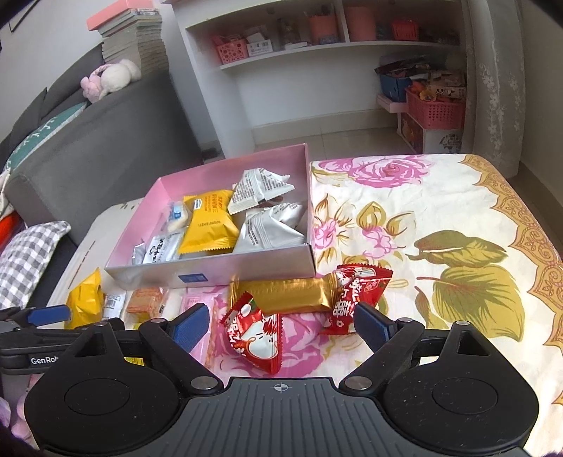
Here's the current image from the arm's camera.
In this picture, how far from the camera is the red candy pack located at 256,334? Reply in plain English.
Approximately 19 cm.

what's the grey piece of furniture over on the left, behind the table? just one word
sofa

Please compare the flowery cloth located at 440,211 and the spot at pixel 366,187 and say which is nearer to the camera. Reply in plain English.
Closer: the flowery cloth located at 440,211

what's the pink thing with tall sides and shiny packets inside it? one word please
box

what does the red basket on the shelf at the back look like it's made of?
plastic, by the look of it

